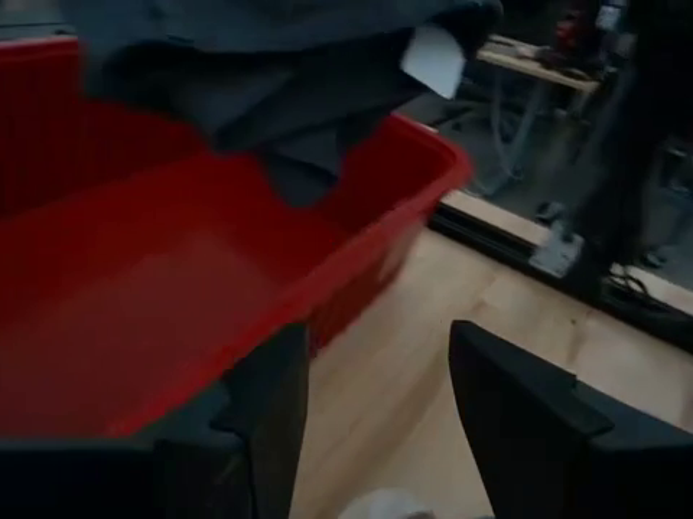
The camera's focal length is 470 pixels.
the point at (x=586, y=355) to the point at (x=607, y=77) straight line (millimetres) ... 2303
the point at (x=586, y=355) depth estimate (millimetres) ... 638
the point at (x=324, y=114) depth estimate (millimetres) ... 254
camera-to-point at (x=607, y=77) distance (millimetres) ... 2410
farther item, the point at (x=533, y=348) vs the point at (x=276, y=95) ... point at (x=533, y=348)
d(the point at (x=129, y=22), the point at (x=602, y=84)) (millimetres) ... 2765
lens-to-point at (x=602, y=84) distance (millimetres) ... 2433
